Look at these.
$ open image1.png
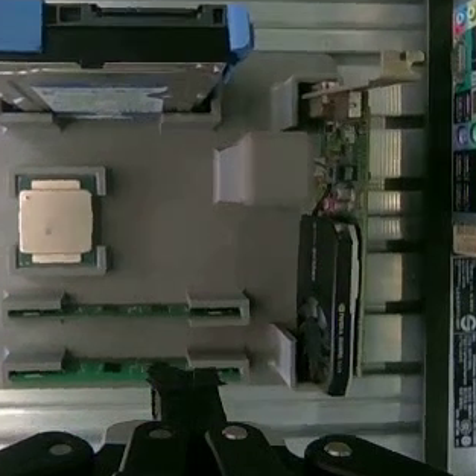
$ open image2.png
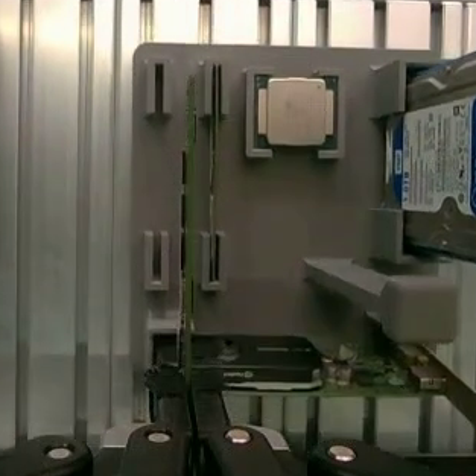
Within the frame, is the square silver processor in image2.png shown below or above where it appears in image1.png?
Above
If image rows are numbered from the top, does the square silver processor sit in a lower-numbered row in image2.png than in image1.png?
Yes
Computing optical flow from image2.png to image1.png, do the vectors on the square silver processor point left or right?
Left
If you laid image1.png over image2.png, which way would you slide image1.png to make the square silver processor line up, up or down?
Up
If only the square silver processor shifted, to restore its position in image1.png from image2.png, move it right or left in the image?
Left
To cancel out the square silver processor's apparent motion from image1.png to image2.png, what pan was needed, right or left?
Right
